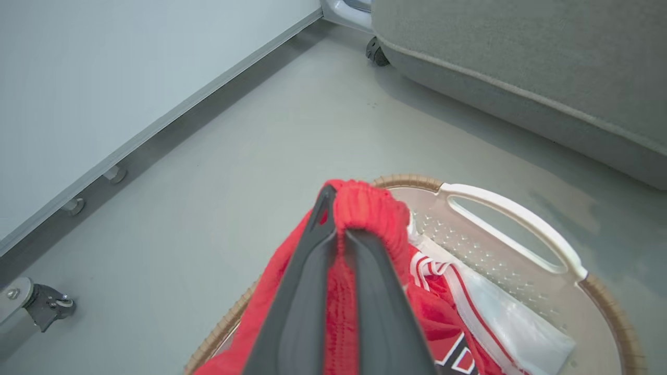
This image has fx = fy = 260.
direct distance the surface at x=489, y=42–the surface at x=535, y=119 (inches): 4.8
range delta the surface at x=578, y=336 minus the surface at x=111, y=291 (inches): -7.7
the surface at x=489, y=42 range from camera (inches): 11.4
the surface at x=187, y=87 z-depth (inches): 18.0
